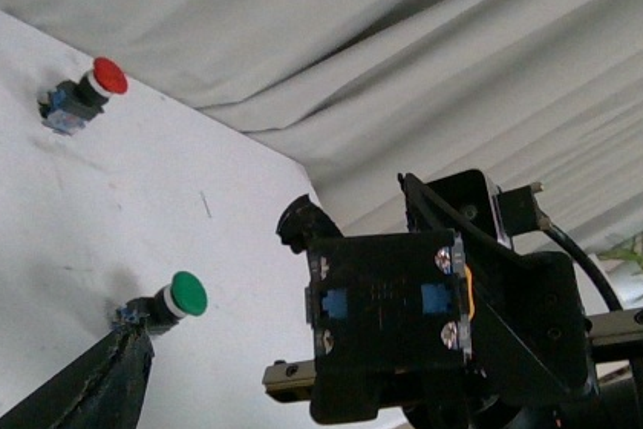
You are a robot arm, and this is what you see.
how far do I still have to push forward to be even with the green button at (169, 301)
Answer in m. 0.291 meters
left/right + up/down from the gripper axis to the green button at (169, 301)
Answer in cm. 13.6 centimeters to the left and 23.4 centimeters down
